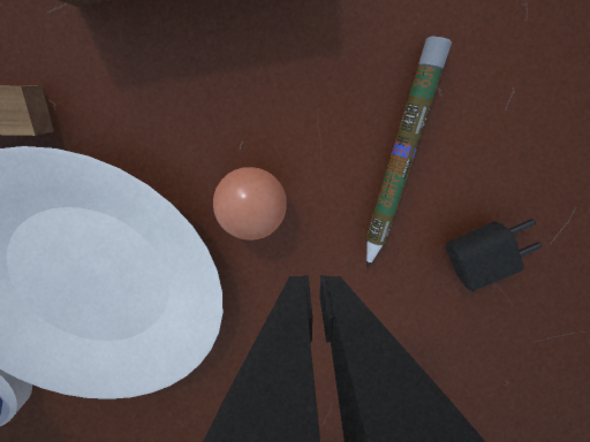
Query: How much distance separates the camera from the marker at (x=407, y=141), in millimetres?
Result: About 187 mm from the camera.
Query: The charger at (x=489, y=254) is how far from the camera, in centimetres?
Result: The charger at (x=489, y=254) sits about 20 cm away.
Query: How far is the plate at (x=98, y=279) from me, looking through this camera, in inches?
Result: It's 9 in away.
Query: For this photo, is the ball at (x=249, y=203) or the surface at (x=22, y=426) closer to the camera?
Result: The ball at (x=249, y=203), by the look of it.
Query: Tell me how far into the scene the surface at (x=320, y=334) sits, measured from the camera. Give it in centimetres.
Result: Maybe 26 cm.
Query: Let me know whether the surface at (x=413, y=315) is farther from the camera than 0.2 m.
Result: yes
